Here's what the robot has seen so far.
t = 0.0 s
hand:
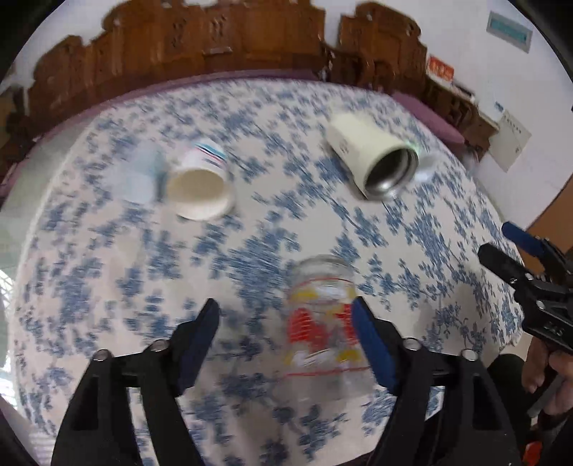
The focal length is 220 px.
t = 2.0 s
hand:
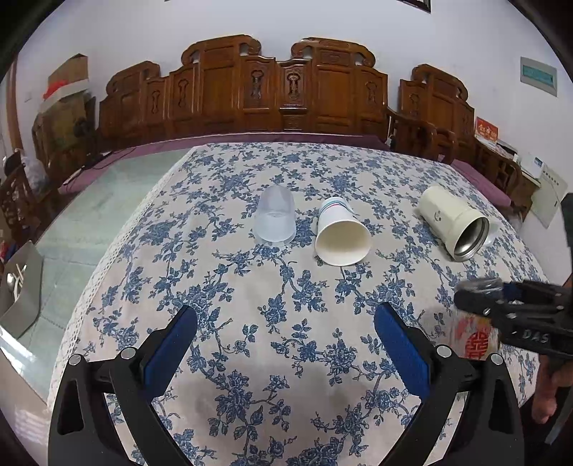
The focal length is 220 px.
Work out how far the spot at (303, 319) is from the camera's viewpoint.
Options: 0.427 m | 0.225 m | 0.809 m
0.225 m
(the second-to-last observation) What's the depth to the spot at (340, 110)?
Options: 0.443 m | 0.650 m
0.443 m
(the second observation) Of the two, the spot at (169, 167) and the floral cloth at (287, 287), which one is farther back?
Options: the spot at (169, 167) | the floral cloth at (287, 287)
the spot at (169, 167)
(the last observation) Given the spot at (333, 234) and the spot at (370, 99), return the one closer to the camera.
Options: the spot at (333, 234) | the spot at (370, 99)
the spot at (333, 234)
